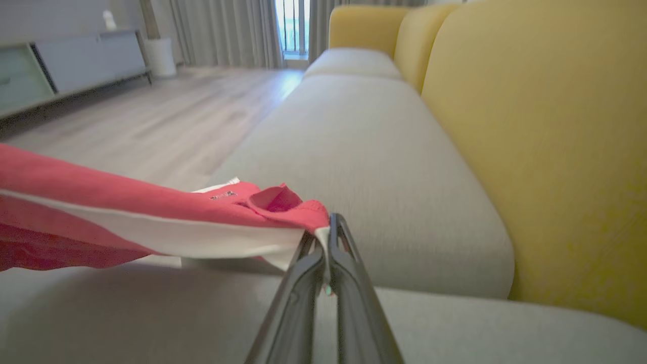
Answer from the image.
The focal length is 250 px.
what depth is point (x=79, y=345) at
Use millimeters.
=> 200 mm
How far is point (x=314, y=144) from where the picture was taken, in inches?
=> 21.6 in
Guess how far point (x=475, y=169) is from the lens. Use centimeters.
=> 58.2 cm
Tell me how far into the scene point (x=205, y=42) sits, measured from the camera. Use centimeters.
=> 307.9 cm
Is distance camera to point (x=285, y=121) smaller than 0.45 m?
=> Nope
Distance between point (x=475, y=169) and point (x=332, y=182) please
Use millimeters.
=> 374 mm
